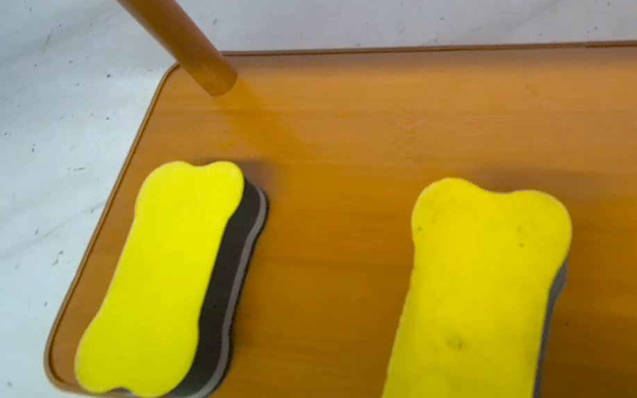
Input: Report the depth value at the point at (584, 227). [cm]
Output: 13.7cm
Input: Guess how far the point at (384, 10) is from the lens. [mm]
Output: 220mm
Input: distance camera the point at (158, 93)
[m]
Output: 0.237m
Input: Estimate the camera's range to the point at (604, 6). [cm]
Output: 17.4cm
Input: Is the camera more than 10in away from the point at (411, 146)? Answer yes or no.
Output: no
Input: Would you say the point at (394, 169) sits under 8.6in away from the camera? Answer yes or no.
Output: yes
